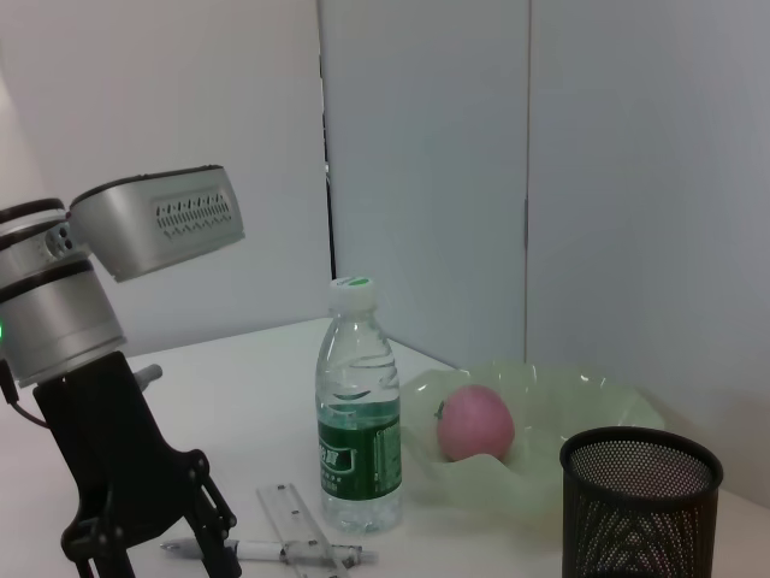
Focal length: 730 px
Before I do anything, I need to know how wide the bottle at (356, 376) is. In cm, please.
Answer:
5.7
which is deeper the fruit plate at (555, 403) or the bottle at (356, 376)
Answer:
fruit plate
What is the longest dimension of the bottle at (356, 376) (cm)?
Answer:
18.3
